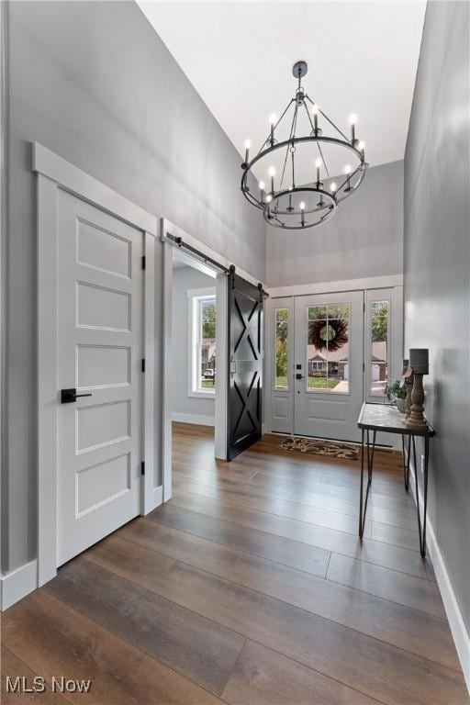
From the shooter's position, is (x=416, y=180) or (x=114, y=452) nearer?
(x=114, y=452)

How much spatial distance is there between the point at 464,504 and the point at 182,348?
519cm

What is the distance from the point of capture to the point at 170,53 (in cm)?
269

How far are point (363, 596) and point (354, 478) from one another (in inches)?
64.8

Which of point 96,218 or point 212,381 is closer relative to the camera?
point 96,218

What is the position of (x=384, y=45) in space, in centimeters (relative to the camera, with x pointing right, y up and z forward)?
(132, 271, 266)

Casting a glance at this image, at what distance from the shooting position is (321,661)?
1.28 m

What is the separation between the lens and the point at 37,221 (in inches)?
64.6

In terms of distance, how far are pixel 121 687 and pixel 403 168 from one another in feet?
18.5

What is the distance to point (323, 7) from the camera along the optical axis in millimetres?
2371

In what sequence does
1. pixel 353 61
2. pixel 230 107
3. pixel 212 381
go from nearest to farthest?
pixel 353 61
pixel 230 107
pixel 212 381

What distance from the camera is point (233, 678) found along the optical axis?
120 centimetres

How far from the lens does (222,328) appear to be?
3764 millimetres

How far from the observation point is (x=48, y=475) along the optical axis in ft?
5.60

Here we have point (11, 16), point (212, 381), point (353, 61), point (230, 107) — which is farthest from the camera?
point (212, 381)

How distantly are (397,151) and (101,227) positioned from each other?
13.5 feet

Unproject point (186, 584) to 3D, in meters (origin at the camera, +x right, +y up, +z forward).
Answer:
(-0.27, -1.31, 1.70)

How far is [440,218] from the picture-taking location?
1.91 metres

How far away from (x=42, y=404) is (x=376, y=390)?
408 centimetres

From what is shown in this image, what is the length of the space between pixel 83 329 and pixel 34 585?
146cm

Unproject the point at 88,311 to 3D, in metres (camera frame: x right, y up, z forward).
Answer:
(-0.97, 0.27, 2.01)

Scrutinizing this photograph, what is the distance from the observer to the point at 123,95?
2.22 m
